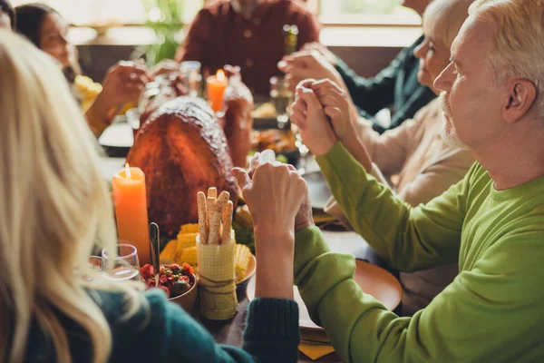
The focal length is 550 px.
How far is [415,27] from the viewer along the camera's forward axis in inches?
179

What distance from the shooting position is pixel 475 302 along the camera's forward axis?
940mm

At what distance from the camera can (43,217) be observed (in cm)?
62

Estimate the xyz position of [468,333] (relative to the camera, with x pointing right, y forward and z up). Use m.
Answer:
(0.33, 0.93, -0.26)

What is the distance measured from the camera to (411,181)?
1.82 m

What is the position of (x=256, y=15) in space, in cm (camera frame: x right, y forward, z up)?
(-11, 374, 113)

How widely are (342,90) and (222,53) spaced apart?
2226 mm

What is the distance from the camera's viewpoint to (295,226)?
1106mm

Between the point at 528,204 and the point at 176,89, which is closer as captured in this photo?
the point at 528,204

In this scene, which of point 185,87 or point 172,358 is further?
point 185,87

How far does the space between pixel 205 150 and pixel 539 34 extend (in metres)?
0.77

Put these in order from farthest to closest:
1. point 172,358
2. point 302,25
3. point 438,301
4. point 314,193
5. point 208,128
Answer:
point 302,25 > point 314,193 > point 208,128 > point 438,301 > point 172,358

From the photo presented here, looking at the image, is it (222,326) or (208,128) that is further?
(208,128)

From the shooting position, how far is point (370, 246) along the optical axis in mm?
1510

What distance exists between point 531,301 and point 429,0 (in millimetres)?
1771

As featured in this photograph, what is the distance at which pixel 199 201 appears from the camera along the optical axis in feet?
3.56

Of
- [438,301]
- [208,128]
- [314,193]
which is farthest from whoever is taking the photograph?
[314,193]

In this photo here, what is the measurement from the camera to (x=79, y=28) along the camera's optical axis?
4.76 m

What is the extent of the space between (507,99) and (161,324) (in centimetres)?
74

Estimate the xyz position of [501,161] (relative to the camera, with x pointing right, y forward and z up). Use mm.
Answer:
(452, 1082, 38)

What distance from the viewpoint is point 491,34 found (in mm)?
1021

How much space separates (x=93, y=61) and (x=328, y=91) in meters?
3.42

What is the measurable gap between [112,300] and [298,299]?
615 millimetres
